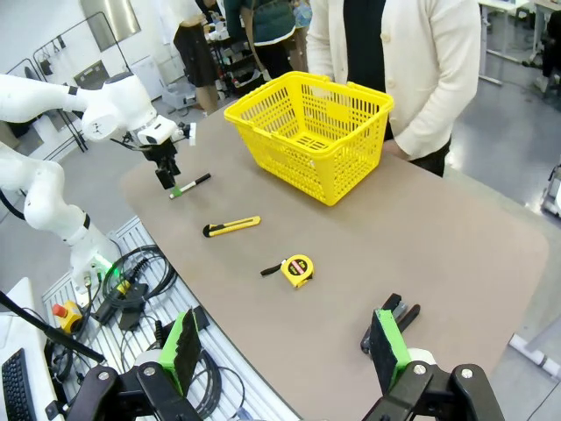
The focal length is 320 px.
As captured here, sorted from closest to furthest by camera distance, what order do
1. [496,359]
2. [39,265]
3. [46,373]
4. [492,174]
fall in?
[496,359] → [46,373] → [492,174] → [39,265]

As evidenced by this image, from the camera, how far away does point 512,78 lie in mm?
2597

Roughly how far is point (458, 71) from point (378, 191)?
34.3cm

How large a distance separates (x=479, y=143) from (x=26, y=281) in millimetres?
2837

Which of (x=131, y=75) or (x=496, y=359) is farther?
(x=131, y=75)

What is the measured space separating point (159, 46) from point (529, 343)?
470.9 cm

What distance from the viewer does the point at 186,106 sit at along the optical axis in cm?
336.1

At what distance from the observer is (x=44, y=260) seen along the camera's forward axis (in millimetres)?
2263

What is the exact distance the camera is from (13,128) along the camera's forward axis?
9.057 ft

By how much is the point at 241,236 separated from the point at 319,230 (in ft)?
0.591

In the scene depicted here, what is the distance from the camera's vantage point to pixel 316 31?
2.735 ft

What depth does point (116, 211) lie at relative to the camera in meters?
2.433

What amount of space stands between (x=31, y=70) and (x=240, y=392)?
4143mm

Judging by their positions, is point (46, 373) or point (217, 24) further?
point (217, 24)

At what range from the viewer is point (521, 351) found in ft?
3.430

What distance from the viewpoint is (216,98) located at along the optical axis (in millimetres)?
2771

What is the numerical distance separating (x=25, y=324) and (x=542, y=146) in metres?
3.288

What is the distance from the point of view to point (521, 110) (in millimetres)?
2211

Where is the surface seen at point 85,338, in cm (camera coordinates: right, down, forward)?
(-59.3, 37.0, 78.7)

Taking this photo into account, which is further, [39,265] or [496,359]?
[39,265]

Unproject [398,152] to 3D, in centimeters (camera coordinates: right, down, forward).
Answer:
(32.1, -17.7, 81.6)

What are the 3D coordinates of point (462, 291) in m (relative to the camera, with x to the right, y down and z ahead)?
(0.337, 0.138, 0.512)

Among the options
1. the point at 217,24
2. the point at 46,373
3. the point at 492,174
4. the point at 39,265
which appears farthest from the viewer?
the point at 217,24
